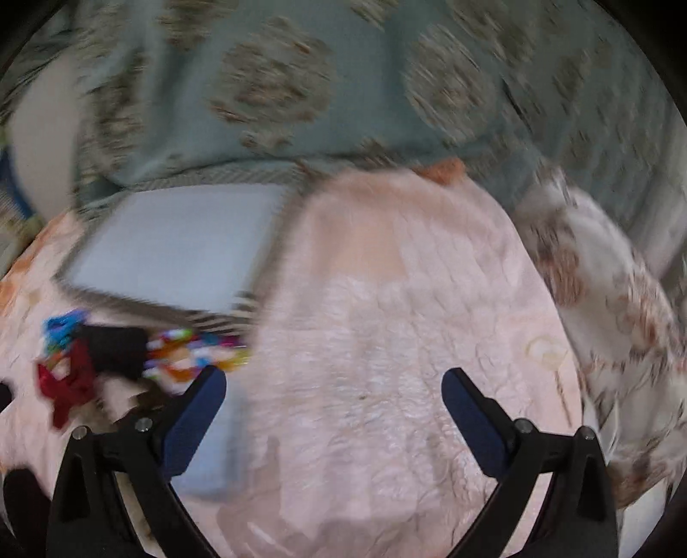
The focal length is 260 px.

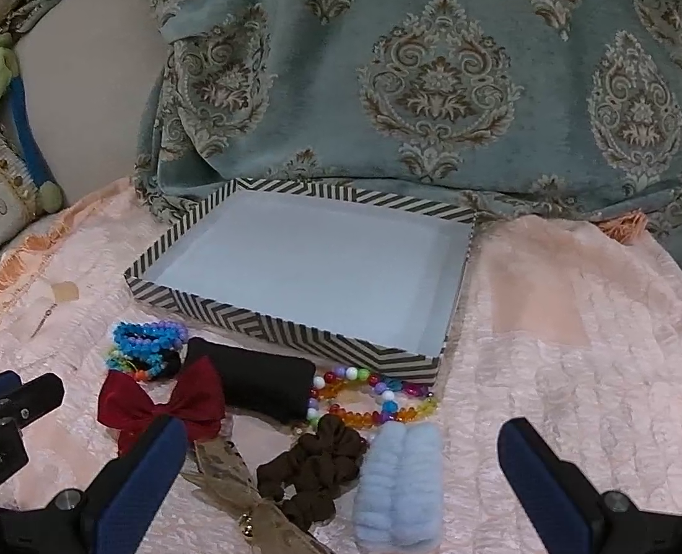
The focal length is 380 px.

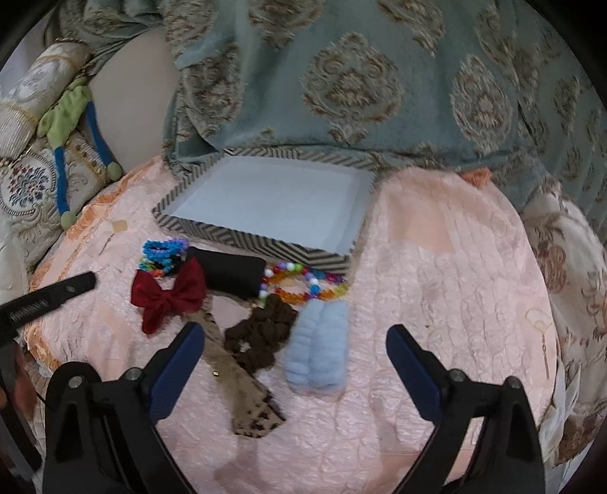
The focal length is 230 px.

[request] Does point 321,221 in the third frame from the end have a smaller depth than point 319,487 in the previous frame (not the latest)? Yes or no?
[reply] no
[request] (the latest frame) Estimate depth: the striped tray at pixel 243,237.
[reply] 27.2 cm
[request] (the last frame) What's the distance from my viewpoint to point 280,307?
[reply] 21.2 cm
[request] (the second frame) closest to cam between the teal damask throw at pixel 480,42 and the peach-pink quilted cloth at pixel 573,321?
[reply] the peach-pink quilted cloth
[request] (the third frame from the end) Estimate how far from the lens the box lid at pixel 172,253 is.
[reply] 28.0 cm
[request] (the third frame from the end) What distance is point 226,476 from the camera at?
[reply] 13.7 cm
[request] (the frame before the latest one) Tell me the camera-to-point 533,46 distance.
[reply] 37.0 cm
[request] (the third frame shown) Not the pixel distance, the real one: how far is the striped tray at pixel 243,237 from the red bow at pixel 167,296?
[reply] 11.3 cm
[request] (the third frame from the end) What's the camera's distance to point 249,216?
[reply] 31.9 cm
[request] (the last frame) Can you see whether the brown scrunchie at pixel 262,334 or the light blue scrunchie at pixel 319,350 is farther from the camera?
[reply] the brown scrunchie
